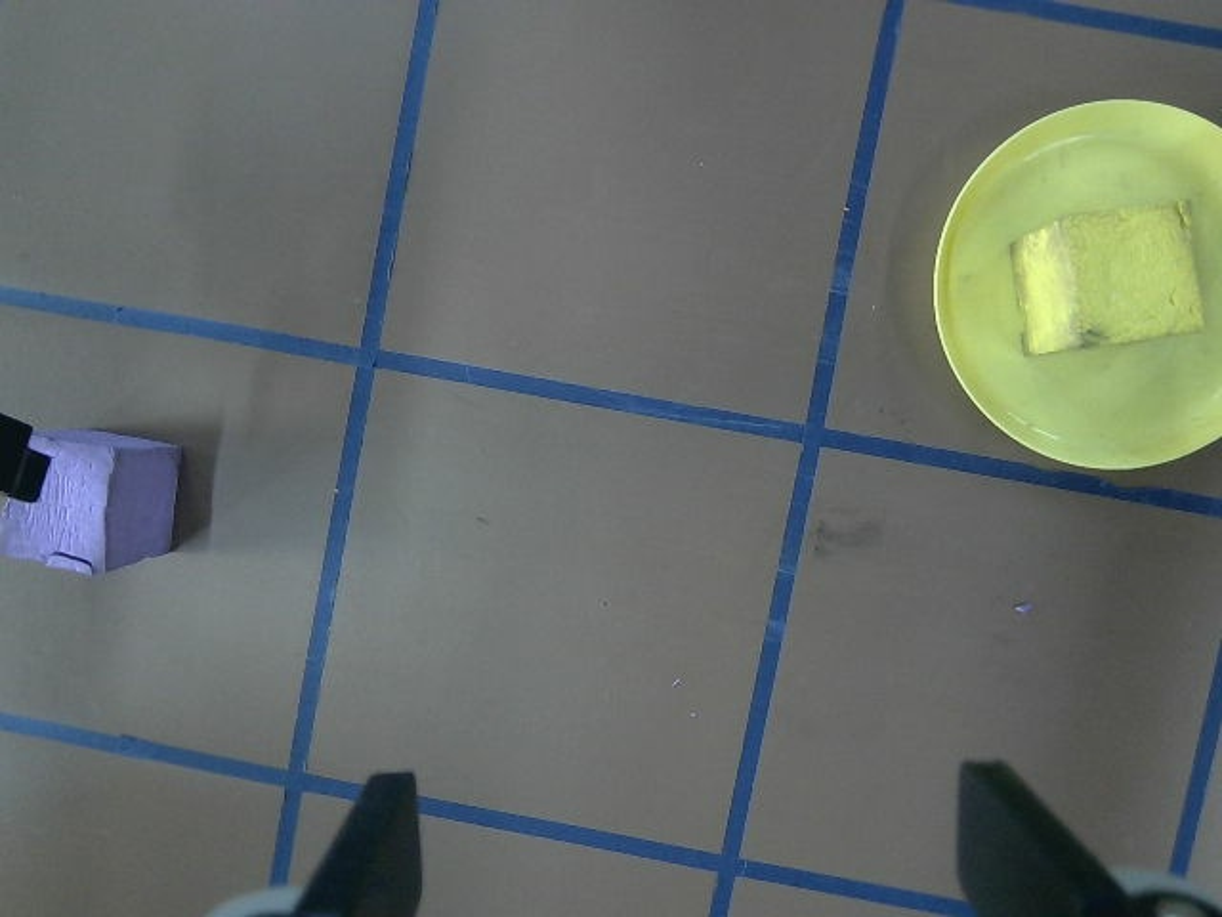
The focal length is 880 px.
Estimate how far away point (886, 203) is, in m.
0.468
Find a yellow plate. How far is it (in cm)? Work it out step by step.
Location: (993, 365)
Opposite edges: (1077, 106), (1077, 467)
Span in pixels = 467 - 106 = 361 px
Real span ~ 18.4 cm
Depth = focal length * real span / span in pixels = 880 * 18.4 / 361 = 44.9 cm
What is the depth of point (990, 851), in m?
0.133
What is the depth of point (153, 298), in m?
0.486
